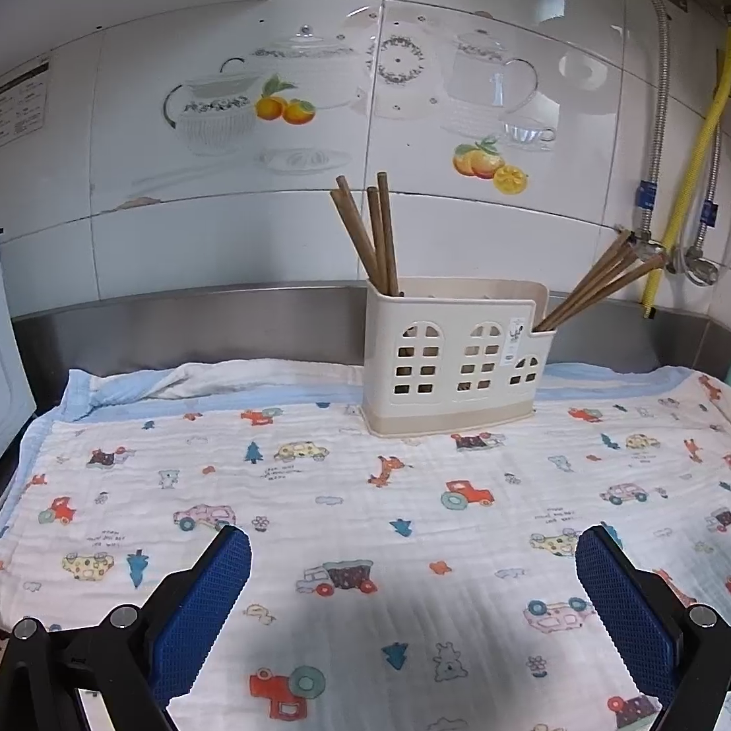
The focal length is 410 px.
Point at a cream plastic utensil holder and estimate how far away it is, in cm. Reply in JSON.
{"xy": [454, 352], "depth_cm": 36.4}
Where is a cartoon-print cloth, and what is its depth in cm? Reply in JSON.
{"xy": [413, 665], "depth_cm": 21.0}
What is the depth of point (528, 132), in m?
0.395
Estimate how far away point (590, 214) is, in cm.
47.3
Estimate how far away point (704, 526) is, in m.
0.318
